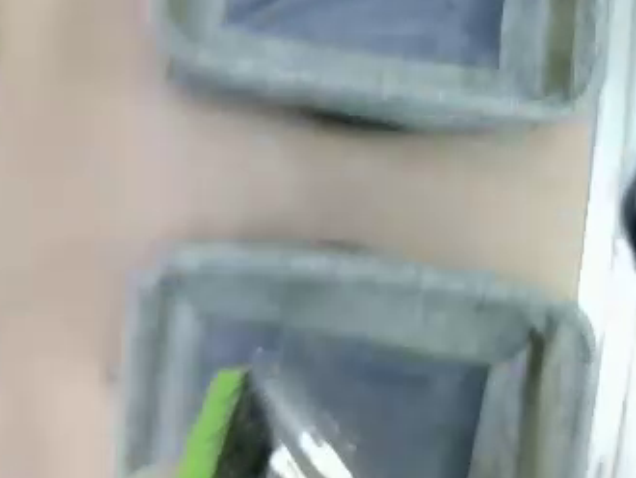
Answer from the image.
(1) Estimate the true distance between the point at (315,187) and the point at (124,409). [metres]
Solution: Best guess: 0.168 m.
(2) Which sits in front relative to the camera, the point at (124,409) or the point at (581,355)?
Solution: The point at (124,409) is the nearer one.
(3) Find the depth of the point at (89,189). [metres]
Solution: It's about 0.384 m away.
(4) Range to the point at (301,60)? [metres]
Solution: The camera is 0.381 m from the point at (301,60).
